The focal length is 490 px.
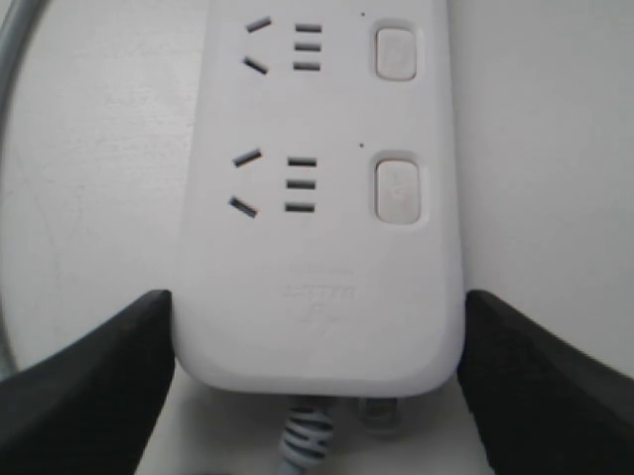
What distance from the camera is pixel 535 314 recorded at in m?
0.145

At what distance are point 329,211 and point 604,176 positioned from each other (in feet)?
0.325

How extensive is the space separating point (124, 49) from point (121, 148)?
0.124ft

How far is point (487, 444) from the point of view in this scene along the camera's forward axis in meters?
0.071

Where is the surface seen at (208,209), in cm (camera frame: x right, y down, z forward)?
(-2.6, -0.7, 11.7)

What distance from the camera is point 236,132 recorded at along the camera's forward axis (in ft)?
0.404

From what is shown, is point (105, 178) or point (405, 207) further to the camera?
point (105, 178)

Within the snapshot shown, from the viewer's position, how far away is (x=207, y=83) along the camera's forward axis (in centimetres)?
12.8

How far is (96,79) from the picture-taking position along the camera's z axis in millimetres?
163

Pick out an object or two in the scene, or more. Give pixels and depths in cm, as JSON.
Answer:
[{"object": "power strip", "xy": [317, 218], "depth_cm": 11.7}]

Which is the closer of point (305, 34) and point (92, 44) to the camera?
point (305, 34)

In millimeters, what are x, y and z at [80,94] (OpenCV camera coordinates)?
(-78, -47, 161)

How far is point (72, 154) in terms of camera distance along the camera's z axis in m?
0.155

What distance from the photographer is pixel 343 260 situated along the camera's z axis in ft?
0.377

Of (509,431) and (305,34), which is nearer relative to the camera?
(509,431)

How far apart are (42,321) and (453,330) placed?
114 millimetres

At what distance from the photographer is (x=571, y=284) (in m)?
0.148
